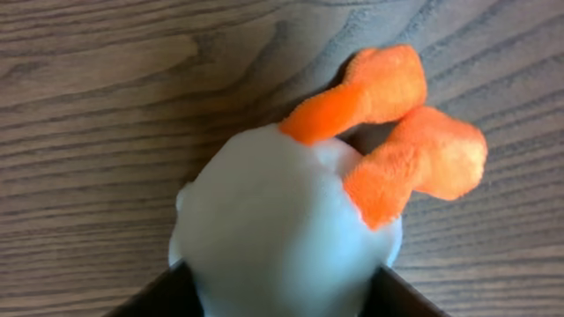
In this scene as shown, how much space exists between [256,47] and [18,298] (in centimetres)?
19.5

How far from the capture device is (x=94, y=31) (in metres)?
0.12

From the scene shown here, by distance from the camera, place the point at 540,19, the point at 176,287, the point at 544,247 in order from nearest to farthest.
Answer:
the point at 176,287 < the point at 540,19 < the point at 544,247

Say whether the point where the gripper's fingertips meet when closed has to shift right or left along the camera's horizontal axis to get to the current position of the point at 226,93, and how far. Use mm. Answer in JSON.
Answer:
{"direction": "left", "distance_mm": 24}

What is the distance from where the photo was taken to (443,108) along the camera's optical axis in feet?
0.40

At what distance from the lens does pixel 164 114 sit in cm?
13.0

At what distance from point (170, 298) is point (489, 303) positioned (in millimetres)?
161

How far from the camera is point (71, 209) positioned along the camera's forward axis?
146mm

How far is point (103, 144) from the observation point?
136 millimetres

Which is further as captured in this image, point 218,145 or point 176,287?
point 218,145

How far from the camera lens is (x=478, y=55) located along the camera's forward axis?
0.12 metres

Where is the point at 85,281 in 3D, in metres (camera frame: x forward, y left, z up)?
(0.157, 0.110, -0.068)

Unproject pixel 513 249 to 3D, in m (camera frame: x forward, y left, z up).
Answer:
(0.137, -0.111, -0.043)

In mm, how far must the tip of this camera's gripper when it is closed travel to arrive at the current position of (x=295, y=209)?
30

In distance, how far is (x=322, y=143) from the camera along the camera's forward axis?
0.09 meters

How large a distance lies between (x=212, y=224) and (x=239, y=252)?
0.01 m

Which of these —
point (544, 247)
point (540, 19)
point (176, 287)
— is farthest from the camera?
point (544, 247)

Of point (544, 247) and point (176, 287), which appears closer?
point (176, 287)

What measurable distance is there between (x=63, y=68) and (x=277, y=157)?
0.371 feet

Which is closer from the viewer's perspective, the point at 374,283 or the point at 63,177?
the point at 374,283

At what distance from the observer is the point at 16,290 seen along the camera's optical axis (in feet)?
0.53

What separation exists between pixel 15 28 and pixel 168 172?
0.09m

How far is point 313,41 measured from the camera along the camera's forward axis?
118 mm

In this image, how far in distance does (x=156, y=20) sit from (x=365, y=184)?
108 millimetres

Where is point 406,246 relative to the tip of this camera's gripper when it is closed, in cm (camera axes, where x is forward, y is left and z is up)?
(4.4, -6.1, -0.9)

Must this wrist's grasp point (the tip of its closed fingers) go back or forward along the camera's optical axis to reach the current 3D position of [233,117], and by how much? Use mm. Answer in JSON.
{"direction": "forward", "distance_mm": 33}

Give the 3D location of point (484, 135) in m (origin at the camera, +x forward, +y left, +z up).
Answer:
(0.123, -0.088, 0.011)
